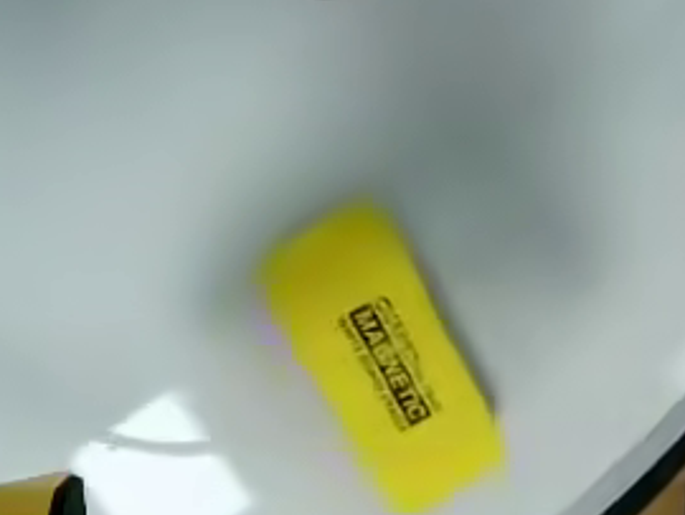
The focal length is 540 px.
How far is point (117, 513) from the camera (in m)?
0.179
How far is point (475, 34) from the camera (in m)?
0.222
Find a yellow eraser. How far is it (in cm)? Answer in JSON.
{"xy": [348, 295], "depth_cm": 17.7}
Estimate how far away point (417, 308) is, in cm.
18.1
